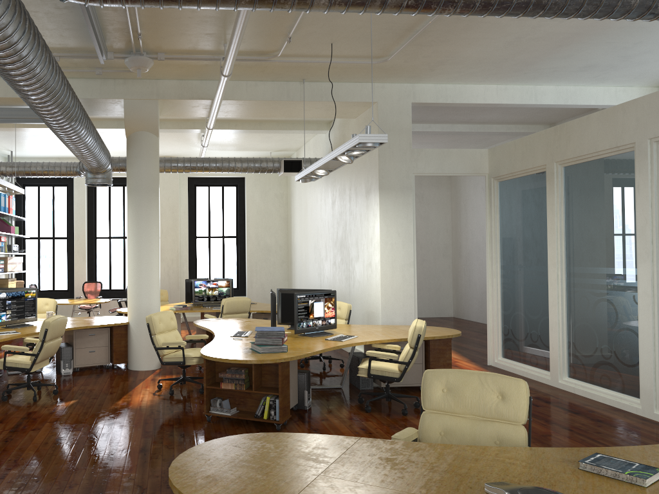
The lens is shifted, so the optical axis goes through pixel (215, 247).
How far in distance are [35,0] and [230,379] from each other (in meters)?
4.43

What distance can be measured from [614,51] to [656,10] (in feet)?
14.7

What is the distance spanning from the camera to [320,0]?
370cm

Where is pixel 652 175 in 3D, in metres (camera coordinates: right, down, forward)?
(4.58, -0.75, 5.98)

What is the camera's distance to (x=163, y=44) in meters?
7.22

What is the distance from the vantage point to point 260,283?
15669mm

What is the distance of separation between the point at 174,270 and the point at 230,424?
947cm

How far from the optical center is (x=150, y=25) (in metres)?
6.62

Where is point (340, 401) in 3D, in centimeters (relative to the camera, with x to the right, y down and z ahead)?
(150, 185, 682)

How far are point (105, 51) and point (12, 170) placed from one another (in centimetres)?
569

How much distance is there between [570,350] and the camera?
24.0 feet

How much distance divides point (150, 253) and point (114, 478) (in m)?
4.72

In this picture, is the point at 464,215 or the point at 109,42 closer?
the point at 109,42

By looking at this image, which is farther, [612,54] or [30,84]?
[612,54]

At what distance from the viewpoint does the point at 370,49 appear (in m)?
7.47

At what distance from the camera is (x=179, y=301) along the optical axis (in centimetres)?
1525

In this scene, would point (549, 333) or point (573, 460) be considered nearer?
point (573, 460)

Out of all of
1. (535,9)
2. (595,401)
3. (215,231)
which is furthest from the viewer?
(215,231)

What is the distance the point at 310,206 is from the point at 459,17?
6.96m

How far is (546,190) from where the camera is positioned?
7.66 m

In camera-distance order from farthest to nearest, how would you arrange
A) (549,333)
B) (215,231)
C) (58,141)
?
(215,231) → (58,141) → (549,333)

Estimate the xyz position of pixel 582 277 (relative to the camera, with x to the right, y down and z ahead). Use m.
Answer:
(4.55, 0.38, 7.09)

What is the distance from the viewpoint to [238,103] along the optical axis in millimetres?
8887
